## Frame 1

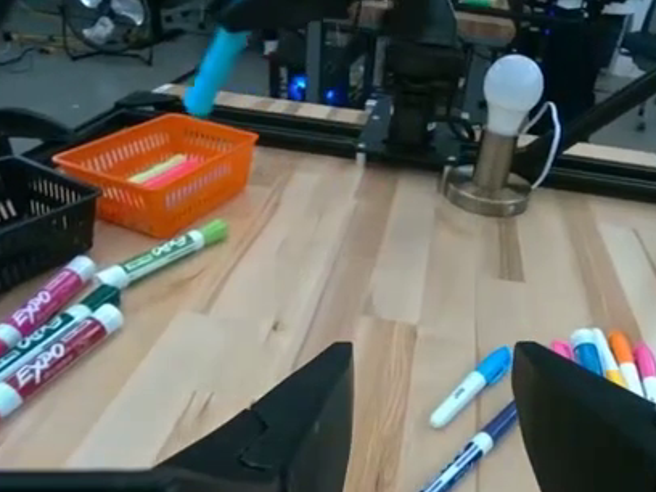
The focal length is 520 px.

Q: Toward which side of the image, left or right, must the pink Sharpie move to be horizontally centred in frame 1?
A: right
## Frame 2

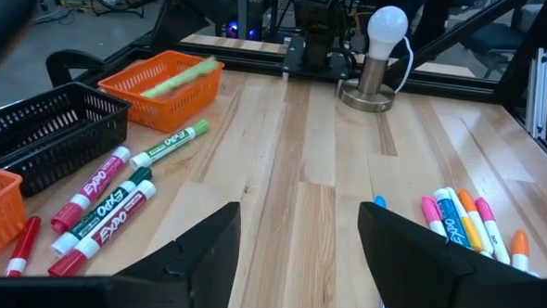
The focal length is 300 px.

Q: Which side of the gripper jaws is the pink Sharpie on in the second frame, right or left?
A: left
